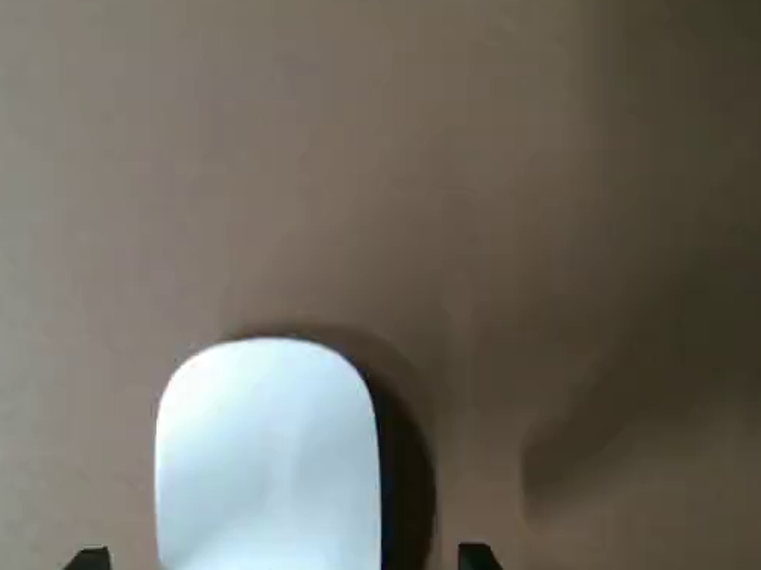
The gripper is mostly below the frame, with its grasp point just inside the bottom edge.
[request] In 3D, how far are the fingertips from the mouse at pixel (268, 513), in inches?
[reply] Around 0.6 inches
